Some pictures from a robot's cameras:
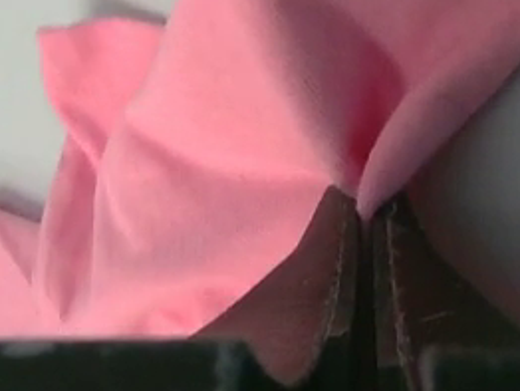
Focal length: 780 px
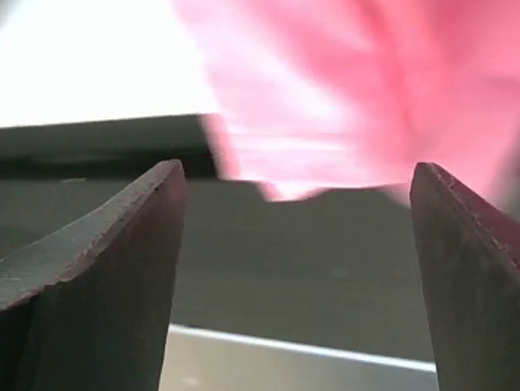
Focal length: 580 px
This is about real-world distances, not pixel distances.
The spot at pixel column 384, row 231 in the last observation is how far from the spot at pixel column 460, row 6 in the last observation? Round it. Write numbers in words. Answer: eleven centimetres
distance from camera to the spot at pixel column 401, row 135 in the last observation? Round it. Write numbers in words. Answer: twenty-two centimetres
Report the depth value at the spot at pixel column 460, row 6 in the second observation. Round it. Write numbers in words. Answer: eighteen centimetres
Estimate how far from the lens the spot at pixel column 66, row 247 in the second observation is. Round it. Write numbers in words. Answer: ten centimetres
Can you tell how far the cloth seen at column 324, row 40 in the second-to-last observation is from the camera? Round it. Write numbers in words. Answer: fourteen centimetres
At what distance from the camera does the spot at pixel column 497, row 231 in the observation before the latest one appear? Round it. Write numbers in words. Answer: fourteen centimetres
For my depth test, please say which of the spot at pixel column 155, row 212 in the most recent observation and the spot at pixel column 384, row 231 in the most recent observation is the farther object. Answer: the spot at pixel column 384, row 231 in the most recent observation
